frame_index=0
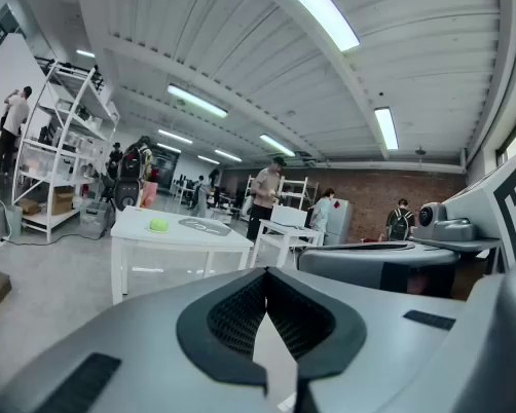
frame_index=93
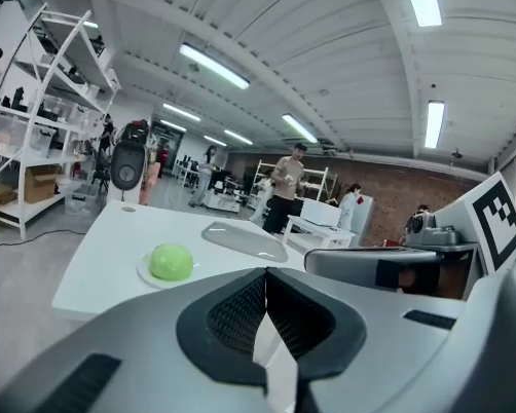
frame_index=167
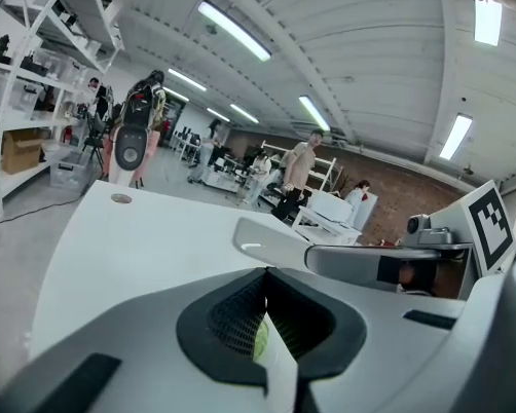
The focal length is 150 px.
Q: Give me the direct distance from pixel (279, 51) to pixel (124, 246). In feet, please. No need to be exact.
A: 10 feet
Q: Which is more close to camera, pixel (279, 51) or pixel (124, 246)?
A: pixel (124, 246)
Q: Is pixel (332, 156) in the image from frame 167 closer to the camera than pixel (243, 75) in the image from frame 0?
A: no
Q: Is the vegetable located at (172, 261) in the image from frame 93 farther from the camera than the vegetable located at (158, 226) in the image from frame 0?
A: no
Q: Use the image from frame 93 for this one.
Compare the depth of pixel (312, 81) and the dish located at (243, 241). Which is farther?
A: pixel (312, 81)
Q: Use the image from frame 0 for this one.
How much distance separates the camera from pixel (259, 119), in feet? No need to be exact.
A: 10 feet
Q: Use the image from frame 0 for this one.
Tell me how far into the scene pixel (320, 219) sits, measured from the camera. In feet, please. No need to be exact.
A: 10 feet
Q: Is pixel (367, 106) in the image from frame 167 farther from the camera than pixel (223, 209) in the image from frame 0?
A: no
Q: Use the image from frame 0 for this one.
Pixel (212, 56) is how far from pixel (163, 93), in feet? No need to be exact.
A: 7 feet
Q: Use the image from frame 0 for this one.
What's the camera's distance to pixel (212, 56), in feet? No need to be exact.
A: 6 feet
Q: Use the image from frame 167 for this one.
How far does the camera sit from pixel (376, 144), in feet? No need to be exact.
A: 11 feet
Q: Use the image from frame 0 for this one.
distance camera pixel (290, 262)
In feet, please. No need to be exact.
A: 9 feet
